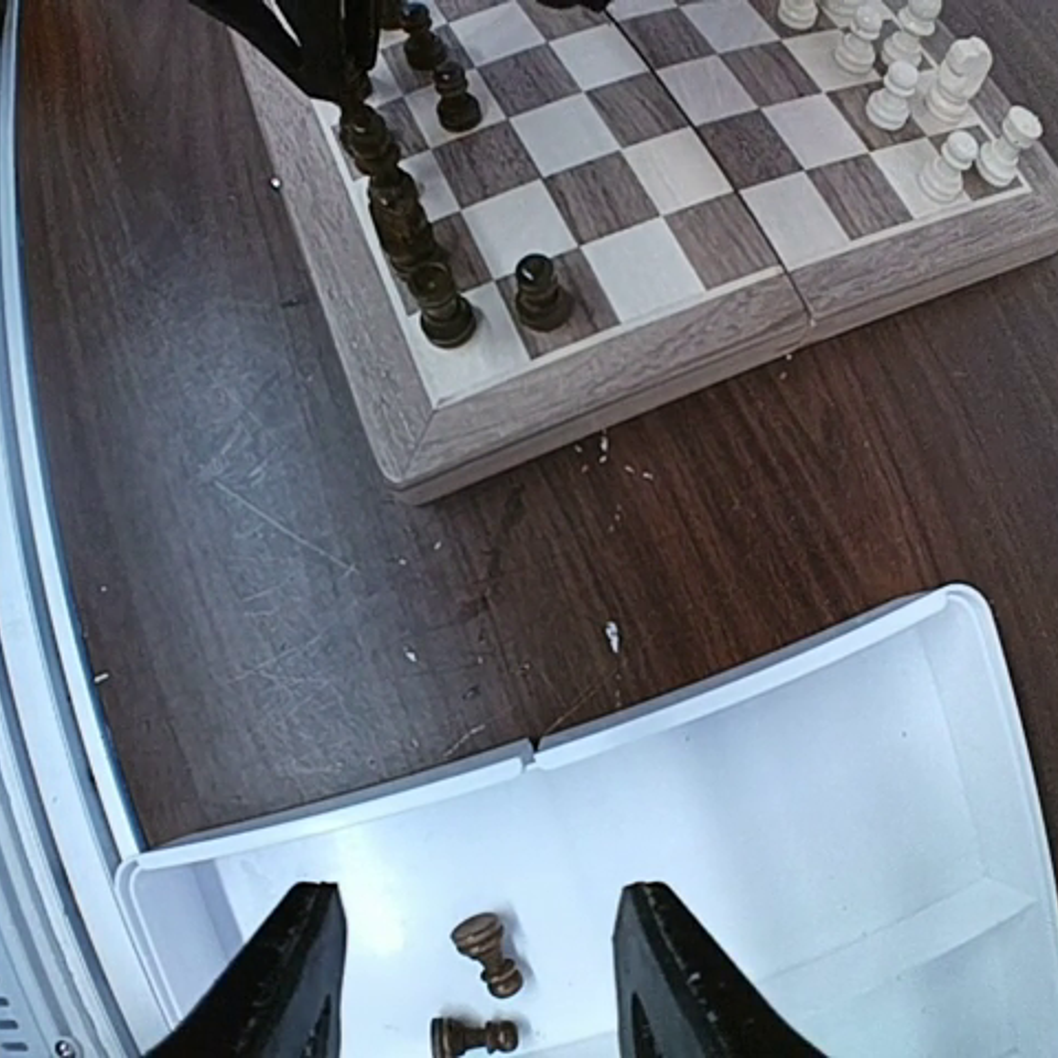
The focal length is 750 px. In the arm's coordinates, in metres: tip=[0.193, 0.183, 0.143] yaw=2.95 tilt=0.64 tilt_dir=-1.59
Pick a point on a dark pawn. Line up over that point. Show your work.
Dark pawn: pixel (459, 109)
Where the gripper would land: (533, 791)
Offset right in the image ≈ -0.014 m
Offset up in the image ≈ 0.225 m
Image right, in the arm's axes = (cos(yaw), sin(yaw)) = (cos(2.95), sin(2.95)) = (-0.982, 0.190)
Image up, in the arm's axes = (-sin(yaw), cos(yaw)) = (-0.190, -0.982)
Move = offset right × image right + offset up × image up = -0.014 × (-0.982, 0.190) + 0.225 × (-0.190, -0.982) = (-0.029, -0.224) m
Target = tip + move = (0.193, 0.183) + (-0.029, -0.224) = (0.164, -0.041) m
Distance to move = √((-0.029)² + (-0.224)²) = 0.226 m
Already lined up (within 0.02 m)? 0.226 ≥ 0.02, so no
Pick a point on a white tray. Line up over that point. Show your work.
White tray: pixel (832, 799)
Where the gripper would land: (533, 791)
Offset right in the image ≈ 0.095 m
Offset up in the image ≈ -0.009 m
Image right, in the arm's axes = (cos(yaw), sin(yaw)) = (cos(2.95), sin(2.95)) = (-0.982, 0.190)
Image up, in the arm's axes = (-sin(yaw), cos(yaw)) = (-0.190, -0.982)
Move = offset right × image right + offset up × image up = 0.095 × (-0.982, 0.190) + (-0.009) × (-0.190, -0.982) = (-0.092, 0.027) m
Target = tip + move = (0.193, 0.183) + (-0.092, 0.027) = (0.101, 0.210) m
Distance to move = √((-0.092)² + 0.027²) = 0.096 m
Already lined up (within 0.02 m)? 0.096 ≥ 0.02, so no
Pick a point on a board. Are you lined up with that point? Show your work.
Board: pixel (688, 153)
Where the gripper would land: (533, 791)
Offset right in the image ≈ 0.063 m
Offset up in the image ≈ 0.204 m
Image right, in the arm's axes = (cos(yaw), sin(yaw)) = (cos(2.95), sin(2.95)) = (-0.982, 0.190)
Image up, in the arm's axes = (-sin(yaw), cos(yaw)) = (-0.190, -0.982)
Move = offset right × image right + offset up × image up = 0.063 × (-0.982, 0.190) + 0.204 × (-0.190, -0.982) = (-0.101, -0.188) m
Target = tip + move = (0.193, 0.183) + (-0.101, -0.188) = (0.092, -0.005) m
Distance to move = √((-0.101)² + (-0.188)²) = 0.213 m
Lined up (within 0.02 m)? 0.213 ≥ 0.02, so no
